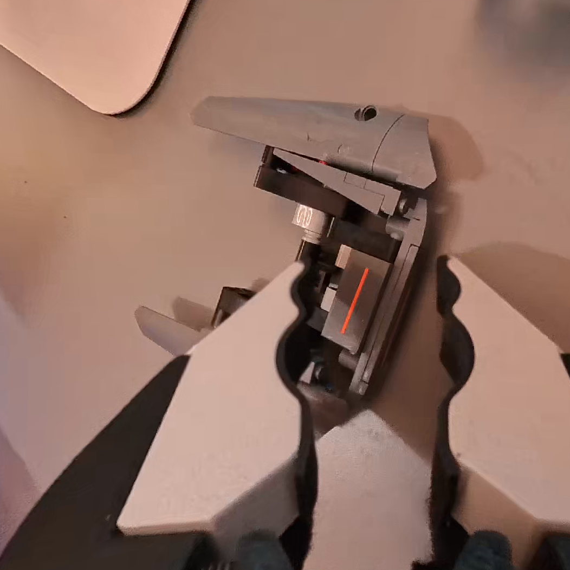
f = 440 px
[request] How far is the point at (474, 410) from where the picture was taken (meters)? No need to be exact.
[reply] 0.07 m or so.
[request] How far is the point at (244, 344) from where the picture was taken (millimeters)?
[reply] It's 99 mm away.
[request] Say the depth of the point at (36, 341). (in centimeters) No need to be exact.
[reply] 26 cm from the camera.
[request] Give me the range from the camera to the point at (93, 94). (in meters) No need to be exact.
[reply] I'd estimate 0.23 m.
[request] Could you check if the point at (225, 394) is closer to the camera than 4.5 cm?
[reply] No.
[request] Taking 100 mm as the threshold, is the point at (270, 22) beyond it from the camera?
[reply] Yes.
